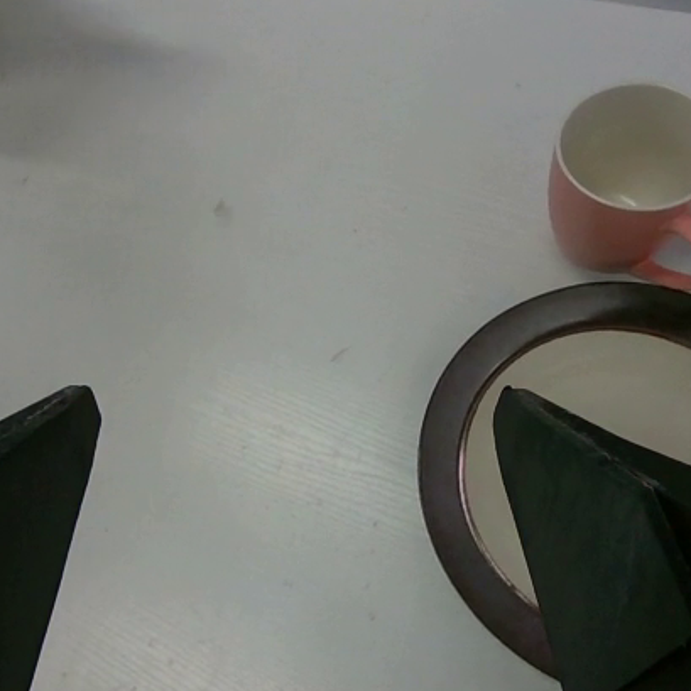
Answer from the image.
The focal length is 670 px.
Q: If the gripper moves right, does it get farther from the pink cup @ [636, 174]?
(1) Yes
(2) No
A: 2
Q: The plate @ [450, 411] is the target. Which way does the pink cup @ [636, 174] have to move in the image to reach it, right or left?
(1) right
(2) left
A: 2
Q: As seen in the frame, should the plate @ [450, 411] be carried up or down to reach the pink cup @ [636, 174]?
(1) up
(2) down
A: 1
